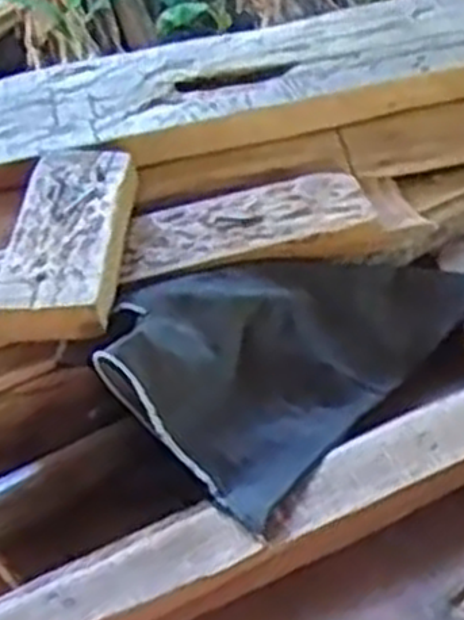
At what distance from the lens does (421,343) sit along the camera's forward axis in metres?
0.577

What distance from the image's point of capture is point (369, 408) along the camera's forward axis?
552mm

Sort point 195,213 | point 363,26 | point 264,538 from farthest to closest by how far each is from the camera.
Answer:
point 363,26, point 195,213, point 264,538

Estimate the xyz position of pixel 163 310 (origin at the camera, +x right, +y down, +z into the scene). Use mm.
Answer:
(-37, 0, 546)

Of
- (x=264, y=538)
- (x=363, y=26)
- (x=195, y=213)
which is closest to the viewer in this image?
(x=264, y=538)

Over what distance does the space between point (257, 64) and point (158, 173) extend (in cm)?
11.8

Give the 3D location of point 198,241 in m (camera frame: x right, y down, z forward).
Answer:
(-0.020, -0.041, 0.596)

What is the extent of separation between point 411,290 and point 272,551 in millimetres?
186

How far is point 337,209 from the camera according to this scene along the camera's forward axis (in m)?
0.598

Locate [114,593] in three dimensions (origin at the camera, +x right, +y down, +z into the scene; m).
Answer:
(-0.052, 0.127, 0.477)

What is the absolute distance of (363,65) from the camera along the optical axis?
66.4cm

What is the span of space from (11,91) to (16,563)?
32.6cm

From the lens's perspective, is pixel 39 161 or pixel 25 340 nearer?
pixel 25 340

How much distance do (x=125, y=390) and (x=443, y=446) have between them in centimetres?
16.2

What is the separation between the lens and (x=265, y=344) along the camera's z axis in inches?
21.91

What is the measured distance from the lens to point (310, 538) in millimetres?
489

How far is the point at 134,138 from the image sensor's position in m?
0.636

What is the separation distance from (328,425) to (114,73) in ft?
0.993

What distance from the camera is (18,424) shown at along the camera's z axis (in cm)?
56.3

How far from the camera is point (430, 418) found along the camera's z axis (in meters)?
0.523

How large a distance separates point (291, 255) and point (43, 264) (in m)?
0.142

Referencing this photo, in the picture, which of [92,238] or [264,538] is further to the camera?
[92,238]

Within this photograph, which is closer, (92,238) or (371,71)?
(92,238)
